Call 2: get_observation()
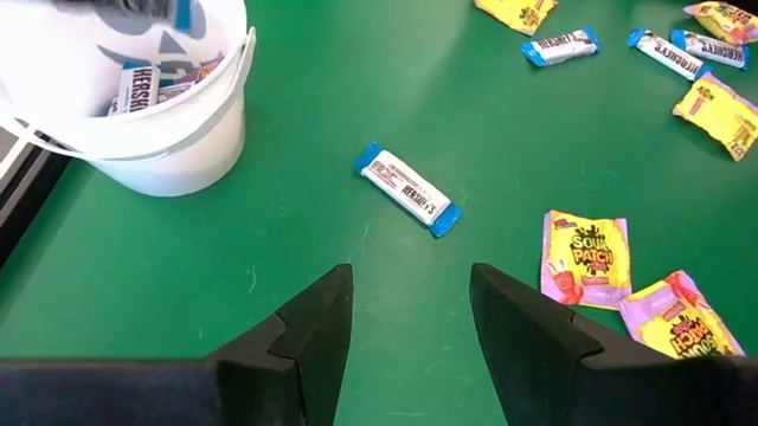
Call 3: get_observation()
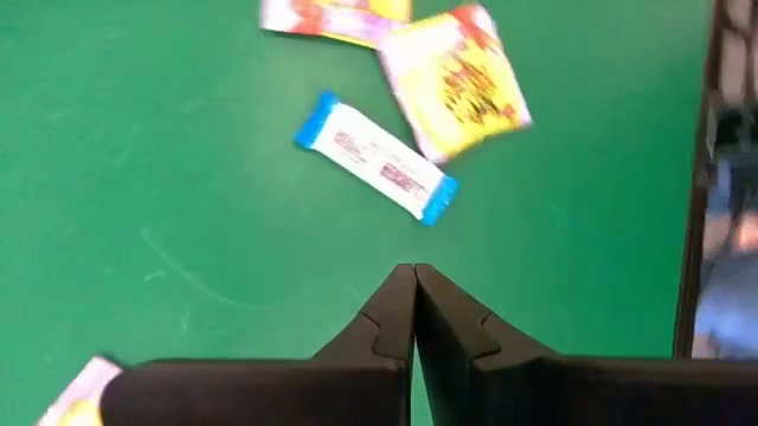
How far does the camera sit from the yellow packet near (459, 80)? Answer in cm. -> 23.2 centimetres
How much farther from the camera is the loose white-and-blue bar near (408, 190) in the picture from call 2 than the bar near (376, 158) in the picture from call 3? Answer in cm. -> 9.6 centimetres
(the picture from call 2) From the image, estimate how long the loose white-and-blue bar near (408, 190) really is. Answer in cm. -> 9.5 centimetres
